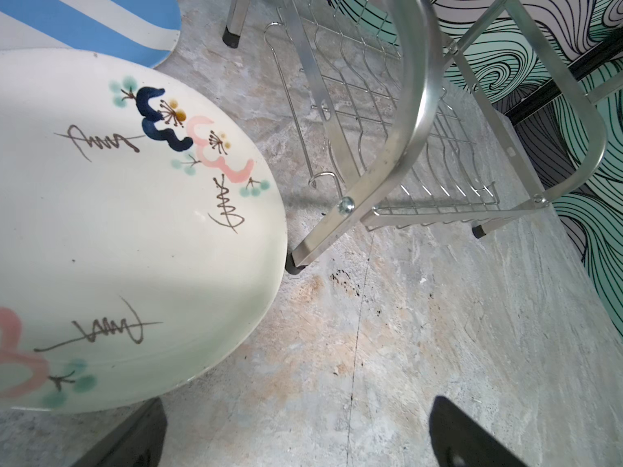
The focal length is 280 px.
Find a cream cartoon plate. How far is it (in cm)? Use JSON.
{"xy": [100, 226], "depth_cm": 15.6}
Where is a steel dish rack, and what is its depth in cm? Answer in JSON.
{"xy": [418, 126], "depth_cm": 11.2}
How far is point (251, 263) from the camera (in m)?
0.187
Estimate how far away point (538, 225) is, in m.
0.528
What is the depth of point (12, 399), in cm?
10.5
